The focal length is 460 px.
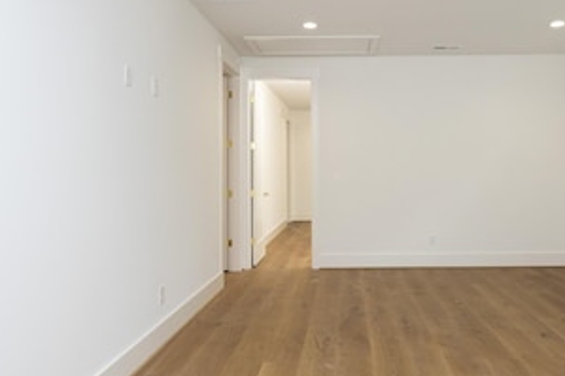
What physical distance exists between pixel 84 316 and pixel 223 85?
3.17 meters

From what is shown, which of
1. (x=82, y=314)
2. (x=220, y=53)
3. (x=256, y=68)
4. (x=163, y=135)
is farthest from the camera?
(x=256, y=68)

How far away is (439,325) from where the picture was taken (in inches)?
131

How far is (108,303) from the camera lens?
2.53m

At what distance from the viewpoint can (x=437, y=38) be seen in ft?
14.5

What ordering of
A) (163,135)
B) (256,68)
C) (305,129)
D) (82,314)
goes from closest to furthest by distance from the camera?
(82,314) → (163,135) → (256,68) → (305,129)

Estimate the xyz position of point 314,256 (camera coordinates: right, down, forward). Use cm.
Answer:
(42, 76, 538)

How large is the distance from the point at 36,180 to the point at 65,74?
490mm

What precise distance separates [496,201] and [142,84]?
13.4ft

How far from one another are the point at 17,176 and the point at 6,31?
528 millimetres

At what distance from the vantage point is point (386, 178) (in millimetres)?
5256

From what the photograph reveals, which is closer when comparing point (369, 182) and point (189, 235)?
point (189, 235)

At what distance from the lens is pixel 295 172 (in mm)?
10256

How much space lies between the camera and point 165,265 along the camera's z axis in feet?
10.6

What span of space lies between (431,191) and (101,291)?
12.5 ft

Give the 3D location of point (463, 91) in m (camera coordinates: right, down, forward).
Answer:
(2.16, -1.14, 5.08)

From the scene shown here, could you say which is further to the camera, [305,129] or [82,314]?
[305,129]

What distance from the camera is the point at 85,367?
7.71ft

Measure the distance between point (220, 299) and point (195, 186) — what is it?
3.65 ft

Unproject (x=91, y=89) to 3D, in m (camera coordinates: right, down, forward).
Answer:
(-0.88, -0.48, 2.33)

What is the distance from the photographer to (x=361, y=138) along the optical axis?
5261 mm

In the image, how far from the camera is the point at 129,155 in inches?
107

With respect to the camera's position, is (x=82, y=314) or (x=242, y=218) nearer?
(x=82, y=314)
